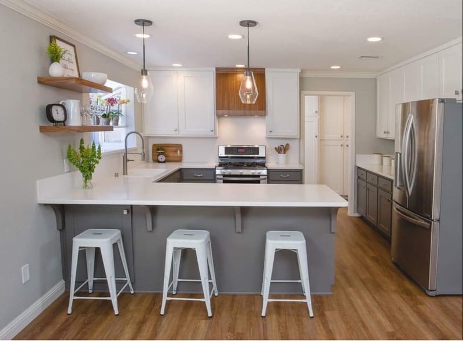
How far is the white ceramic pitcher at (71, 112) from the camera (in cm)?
279.1
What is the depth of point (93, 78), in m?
2.98
